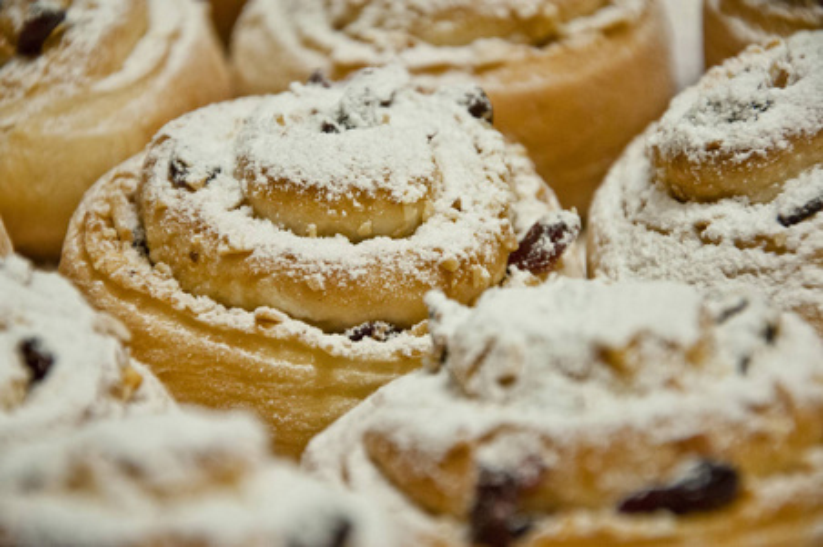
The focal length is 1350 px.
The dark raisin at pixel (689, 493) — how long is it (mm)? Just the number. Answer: 18
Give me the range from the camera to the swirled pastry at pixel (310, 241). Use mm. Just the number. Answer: 268
